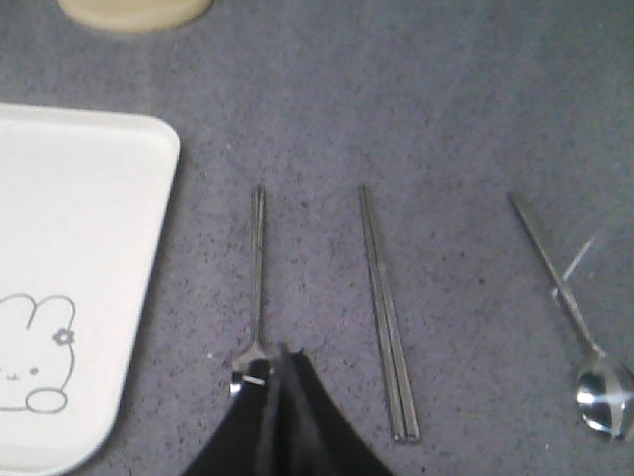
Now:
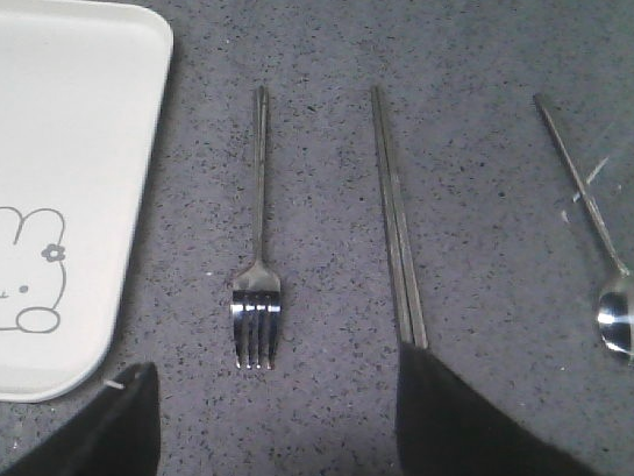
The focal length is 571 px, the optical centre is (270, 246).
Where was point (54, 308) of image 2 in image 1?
[62, 389]
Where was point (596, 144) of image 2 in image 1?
[566, 236]
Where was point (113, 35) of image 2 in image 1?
[126, 141]
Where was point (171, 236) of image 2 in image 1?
[174, 321]
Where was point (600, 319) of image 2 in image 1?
[580, 398]
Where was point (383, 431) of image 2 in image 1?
out of view
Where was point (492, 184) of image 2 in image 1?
[473, 272]
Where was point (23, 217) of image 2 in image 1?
[37, 303]
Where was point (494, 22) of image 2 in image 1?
[468, 129]
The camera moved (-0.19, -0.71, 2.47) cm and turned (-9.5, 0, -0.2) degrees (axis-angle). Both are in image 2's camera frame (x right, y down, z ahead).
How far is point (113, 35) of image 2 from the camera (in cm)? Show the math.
Match in image 1: (126, 141)
Lens distortion: small
Without the rotation = (126, 141) rotated by (9.5, 0, 0.2) degrees = (120, 39)
Shift in x = 120 - 113 = 7 px, too small to triangulate
Depth ≈ 38.7 cm
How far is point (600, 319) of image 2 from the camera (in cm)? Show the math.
Match in image 1: (580, 398)
Lens distortion: small
Without the rotation = (580, 398) rotated by (9.5, 0, 0.2) degrees = (571, 301)
Shift in x = 571 - 600 = -29 px
Pixels from centre = 571 - 270 = 301 px
Depth = (focal length · move right - pixels from centre · move ahead) / shift = (571 · (-0.19) - 301 · 2.47) / (-29) = (-108.49 - 743.47) / (-29) = -851.96 / (-29) = 29.4 cm
